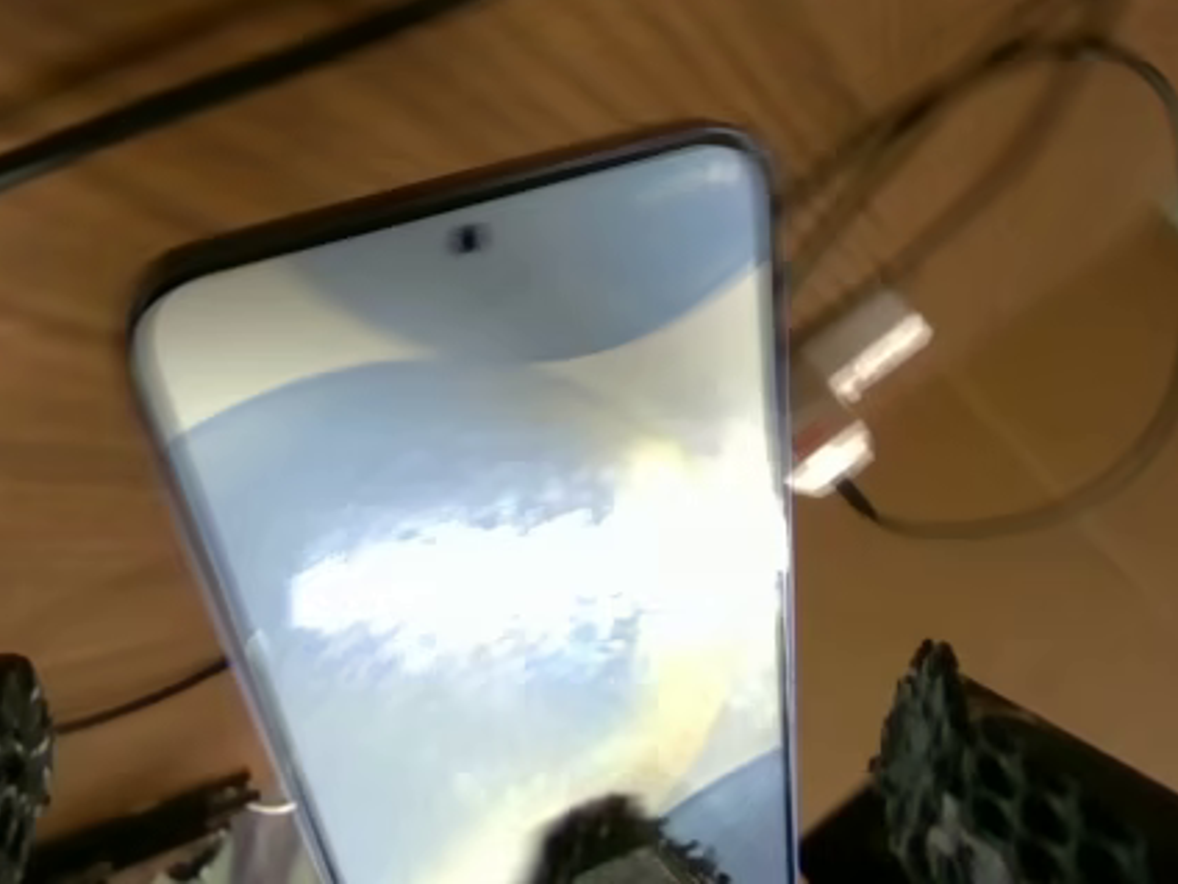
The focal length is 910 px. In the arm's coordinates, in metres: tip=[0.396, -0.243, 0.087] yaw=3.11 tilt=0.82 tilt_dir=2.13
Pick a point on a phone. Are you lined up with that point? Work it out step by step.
Phone: at (459, 365)
Where the gripper would land if lowered vertically: (385, 547)
Gap right in the image ≈ 0.016 m
Gap up in the image ≈ 0.013 m
Image right, in the arm's axes = (cos(yaw), sin(yaw)) = (cos(3.11), sin(3.11)) = (-1.000, 0.032)
Image up, in the arm's axes = (-sin(yaw), cos(yaw)) = (-0.032, -1.000)
Move = gap right * image right + gap up * image up = 0.016 * (-1.000, 0.032) + 0.013 * (-0.032, -1.000) = (-0.016, -0.012) m
New position = tip + move = (0.396, -0.243) + (-0.016, -0.012) = (0.380, -0.255) m
Distance to move = sqrt((-0.016)^2 + (-0.012)^2) = 0.02000 m
Lined up (within 0.02 m)? 0.02000 >= 0.02, so no
